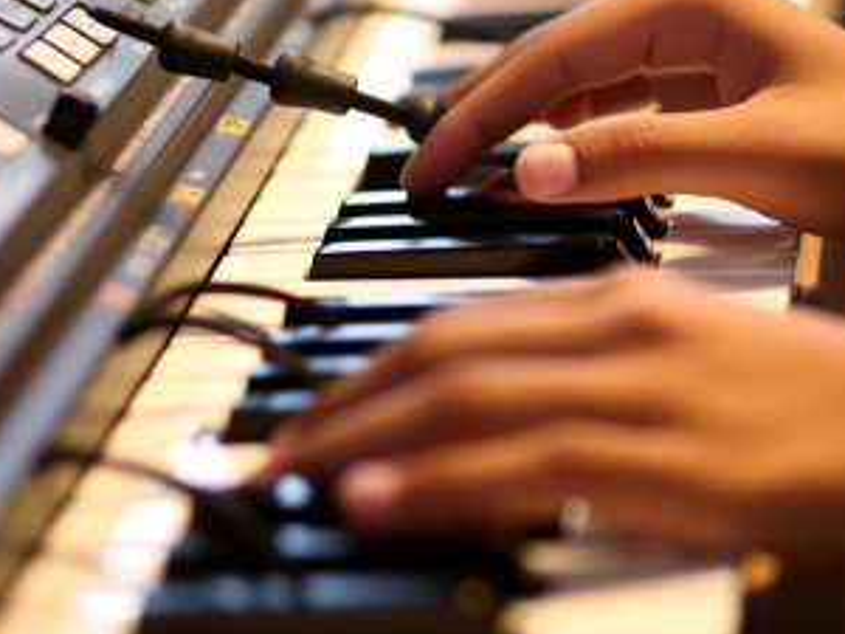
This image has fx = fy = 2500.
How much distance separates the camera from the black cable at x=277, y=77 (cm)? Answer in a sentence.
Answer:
The camera is 75.9 cm from the black cable at x=277, y=77.
